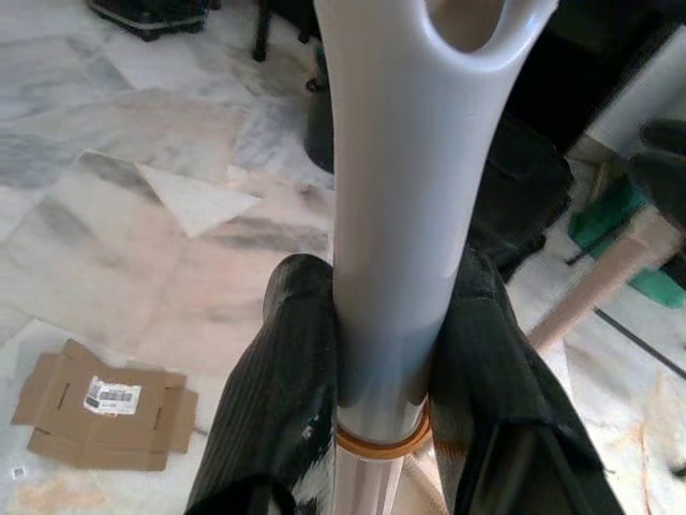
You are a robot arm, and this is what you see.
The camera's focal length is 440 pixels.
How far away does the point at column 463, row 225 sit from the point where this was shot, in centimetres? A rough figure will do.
6
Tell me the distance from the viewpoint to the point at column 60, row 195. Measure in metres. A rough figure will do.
0.90
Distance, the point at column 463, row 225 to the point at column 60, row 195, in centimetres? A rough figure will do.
105
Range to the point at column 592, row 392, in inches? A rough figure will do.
40
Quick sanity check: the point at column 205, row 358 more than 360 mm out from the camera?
Yes
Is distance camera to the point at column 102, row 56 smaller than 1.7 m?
Yes
